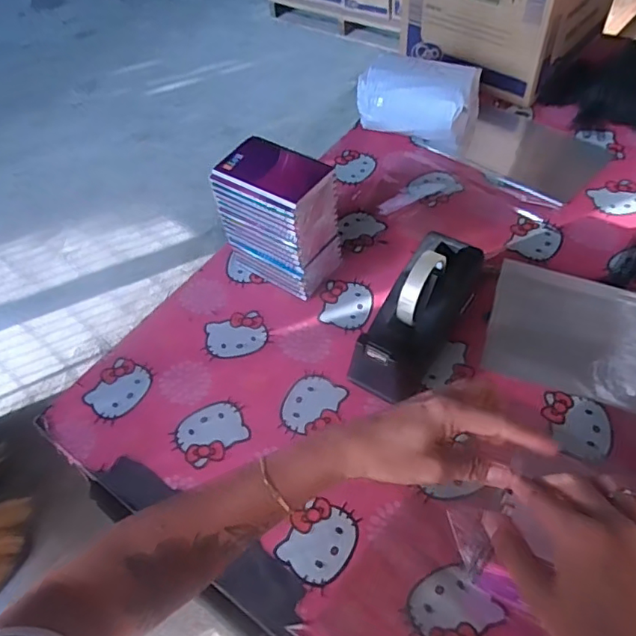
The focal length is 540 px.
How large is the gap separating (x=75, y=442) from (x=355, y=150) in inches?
25.62

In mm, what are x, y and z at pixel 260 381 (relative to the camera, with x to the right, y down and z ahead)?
(-73, 79, 677)

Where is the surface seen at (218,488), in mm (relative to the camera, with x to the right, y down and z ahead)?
(-71, 122, 387)

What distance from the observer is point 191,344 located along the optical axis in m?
0.72

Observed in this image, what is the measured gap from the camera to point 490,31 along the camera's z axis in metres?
0.94

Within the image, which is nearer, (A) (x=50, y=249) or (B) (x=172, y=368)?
(B) (x=172, y=368)

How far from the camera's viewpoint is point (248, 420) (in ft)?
2.12

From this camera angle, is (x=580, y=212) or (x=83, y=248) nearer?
(x=580, y=212)

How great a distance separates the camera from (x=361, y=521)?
0.56 m

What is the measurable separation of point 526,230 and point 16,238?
2215 mm

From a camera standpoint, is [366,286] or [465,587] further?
[366,286]

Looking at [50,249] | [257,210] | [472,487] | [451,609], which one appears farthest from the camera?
[50,249]

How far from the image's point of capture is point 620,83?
0.93 meters

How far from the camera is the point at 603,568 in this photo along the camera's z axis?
0.30 metres

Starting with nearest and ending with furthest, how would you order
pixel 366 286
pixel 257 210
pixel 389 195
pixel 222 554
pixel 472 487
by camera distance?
pixel 222 554
pixel 472 487
pixel 257 210
pixel 366 286
pixel 389 195

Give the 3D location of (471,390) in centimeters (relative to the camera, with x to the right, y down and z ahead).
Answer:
(12.1, 5.7, 42.8)

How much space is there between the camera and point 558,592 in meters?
0.31

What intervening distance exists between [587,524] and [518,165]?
2.992ft

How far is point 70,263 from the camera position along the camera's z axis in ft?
7.16

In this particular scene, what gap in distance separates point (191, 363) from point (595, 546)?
1.697ft

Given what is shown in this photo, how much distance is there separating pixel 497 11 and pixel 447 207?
36.3 cm

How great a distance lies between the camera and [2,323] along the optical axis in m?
2.04

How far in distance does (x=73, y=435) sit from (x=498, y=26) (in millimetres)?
921
